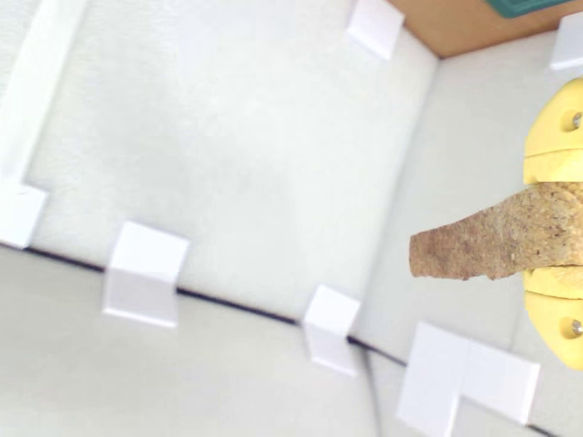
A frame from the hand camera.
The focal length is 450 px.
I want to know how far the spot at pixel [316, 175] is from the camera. Approx. 60.3 cm
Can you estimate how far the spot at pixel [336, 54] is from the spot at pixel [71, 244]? Approx. 40.3 cm
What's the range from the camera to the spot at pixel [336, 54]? Approx. 60.6 cm
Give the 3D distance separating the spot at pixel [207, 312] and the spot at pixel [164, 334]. Approx. 5.4 cm
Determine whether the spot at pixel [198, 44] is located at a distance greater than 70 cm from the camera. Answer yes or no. No
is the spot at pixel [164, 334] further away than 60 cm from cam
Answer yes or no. No
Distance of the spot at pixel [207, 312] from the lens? Approx. 45.6 cm
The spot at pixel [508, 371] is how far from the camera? Approx. 46.0 cm
